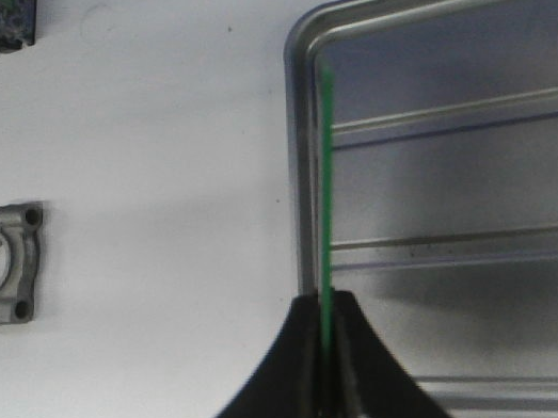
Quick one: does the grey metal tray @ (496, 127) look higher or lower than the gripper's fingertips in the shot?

higher

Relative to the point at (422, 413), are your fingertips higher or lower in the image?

higher

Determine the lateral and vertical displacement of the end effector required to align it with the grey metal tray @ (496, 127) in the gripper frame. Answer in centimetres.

5.9 centimetres to the right, 2.7 centimetres up

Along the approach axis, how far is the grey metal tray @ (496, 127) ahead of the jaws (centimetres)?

about 8.1 centimetres

